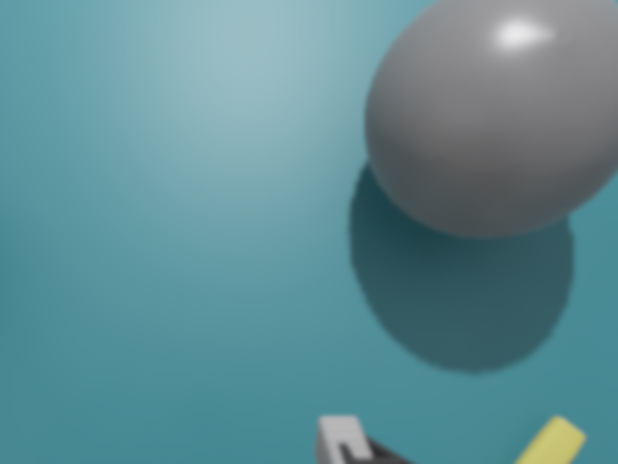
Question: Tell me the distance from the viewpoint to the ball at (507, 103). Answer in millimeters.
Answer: I'd say 137 millimeters.

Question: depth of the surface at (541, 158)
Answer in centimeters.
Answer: It's roughly 14.0 centimeters from the lens.

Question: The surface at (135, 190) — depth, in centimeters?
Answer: Close to 18.6 centimeters.

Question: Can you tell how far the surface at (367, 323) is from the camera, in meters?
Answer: It's roughly 0.183 meters from the lens.

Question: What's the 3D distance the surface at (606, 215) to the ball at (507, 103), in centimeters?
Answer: 8.6 centimeters

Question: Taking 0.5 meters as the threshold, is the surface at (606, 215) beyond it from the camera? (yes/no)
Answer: No

